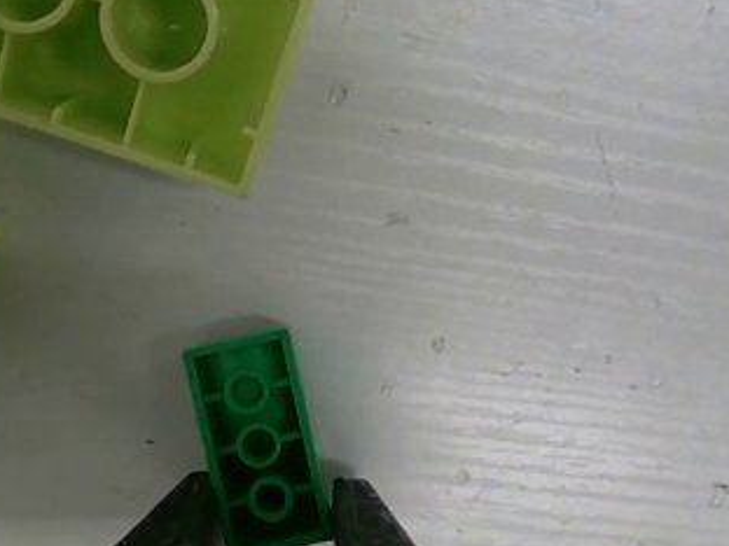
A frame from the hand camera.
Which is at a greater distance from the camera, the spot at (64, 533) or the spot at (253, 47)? spot at (64, 533)
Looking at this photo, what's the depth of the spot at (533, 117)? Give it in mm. 135
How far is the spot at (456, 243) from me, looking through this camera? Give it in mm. 139
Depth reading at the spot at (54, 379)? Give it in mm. 138
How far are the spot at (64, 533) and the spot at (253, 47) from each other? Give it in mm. 86
